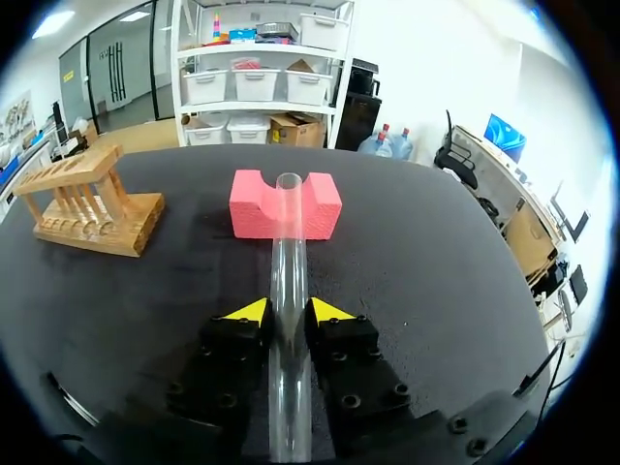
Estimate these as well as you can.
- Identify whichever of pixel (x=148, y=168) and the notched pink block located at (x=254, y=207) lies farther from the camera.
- I think pixel (x=148, y=168).
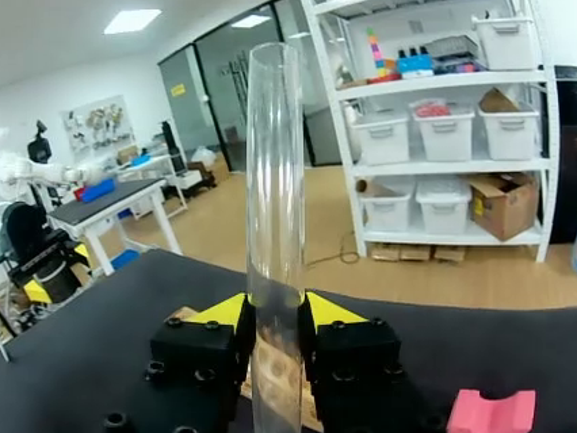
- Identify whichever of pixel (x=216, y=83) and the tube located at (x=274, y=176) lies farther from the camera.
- I think pixel (x=216, y=83).
